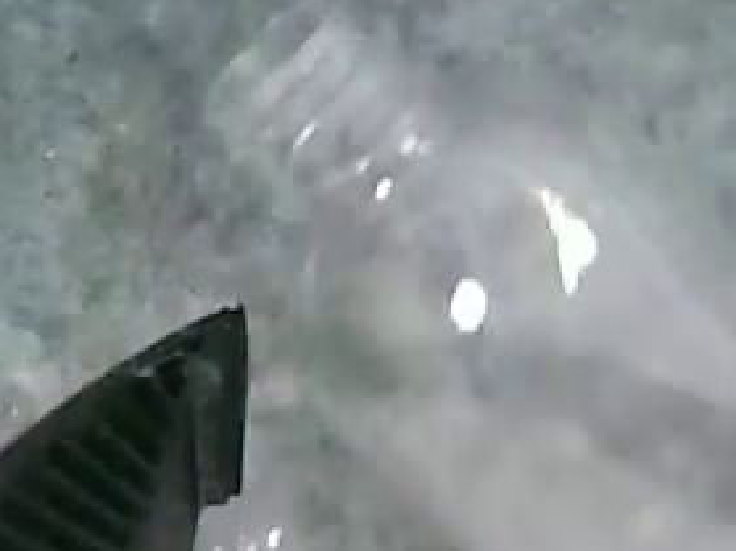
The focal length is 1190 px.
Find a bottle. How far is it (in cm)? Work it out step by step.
Position in the image: (550, 359)
Edges: (412, 498), (673, 215)
Size in the image = √((673 − 412)² + (498 − 215)²) = 385 px
Physical size ≈ 5.3 cm
Depth = focal length × physical size / size in the image = 1190 × 5.3 / 385 = 16.4 cm
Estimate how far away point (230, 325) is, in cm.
11.8
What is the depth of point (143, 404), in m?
0.109
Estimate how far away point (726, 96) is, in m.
0.141
